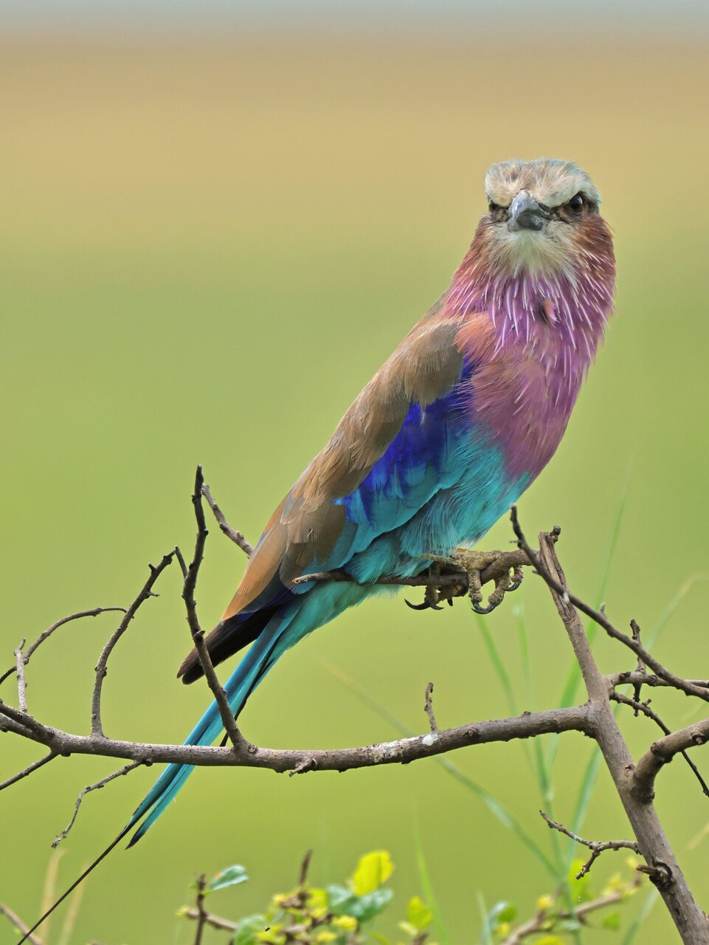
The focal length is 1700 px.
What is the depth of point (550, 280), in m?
0.584
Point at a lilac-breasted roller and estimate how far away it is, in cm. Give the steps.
Pixel: (429, 428)
Edge pixels: (132, 839), (595, 187)
Apparent span = √((595 - 132)² + (839 - 187)²) = 800 px
Real span ≈ 27.0 cm
Depth = focal length · real span / apparent span = 1700 · 27.0 / 800 = 57.4 cm
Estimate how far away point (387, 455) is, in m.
0.576
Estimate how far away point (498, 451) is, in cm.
56.8
